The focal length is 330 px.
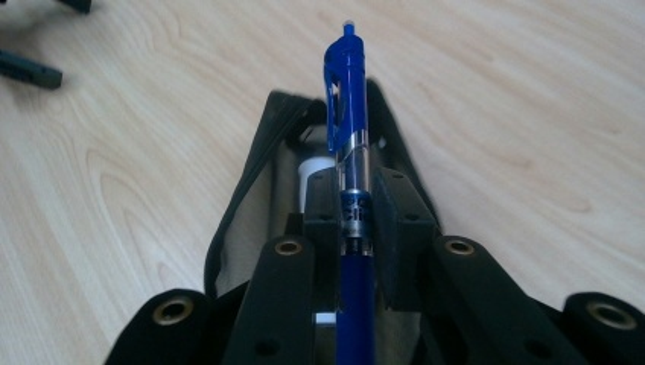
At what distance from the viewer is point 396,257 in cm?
7.6

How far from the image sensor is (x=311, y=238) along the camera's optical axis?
0.254 ft

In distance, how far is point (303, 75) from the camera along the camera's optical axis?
0.878ft

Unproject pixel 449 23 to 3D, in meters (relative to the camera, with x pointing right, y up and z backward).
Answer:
(0.109, 0.136, -0.279)

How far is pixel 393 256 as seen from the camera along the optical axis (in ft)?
0.252

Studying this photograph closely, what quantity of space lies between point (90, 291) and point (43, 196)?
0.087m

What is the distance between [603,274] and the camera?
187 millimetres

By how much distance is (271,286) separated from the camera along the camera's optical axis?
0.201 ft

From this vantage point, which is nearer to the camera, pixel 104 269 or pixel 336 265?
pixel 336 265

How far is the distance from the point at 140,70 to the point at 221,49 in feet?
0.236

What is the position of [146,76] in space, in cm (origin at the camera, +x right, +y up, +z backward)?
(-14.9, 9.1, -28.0)

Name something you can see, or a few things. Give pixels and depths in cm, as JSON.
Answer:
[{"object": "blue pen", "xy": [349, 143], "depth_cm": 9.9}]

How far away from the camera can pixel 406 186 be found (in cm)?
9.1

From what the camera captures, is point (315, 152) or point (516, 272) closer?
point (516, 272)

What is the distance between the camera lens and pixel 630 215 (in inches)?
7.89

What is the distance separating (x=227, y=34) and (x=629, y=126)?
1.044 ft

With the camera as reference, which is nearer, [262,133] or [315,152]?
[262,133]

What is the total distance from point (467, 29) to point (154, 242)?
293 millimetres
